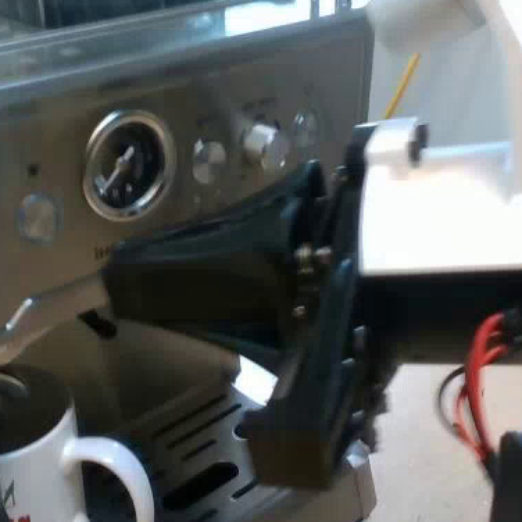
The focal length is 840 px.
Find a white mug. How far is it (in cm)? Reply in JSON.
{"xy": [43, 453], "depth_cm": 39.9}
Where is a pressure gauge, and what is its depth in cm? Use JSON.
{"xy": [129, 158], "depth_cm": 34.0}
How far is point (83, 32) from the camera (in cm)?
32.6
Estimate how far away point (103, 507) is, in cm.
49.2
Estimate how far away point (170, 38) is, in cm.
34.0
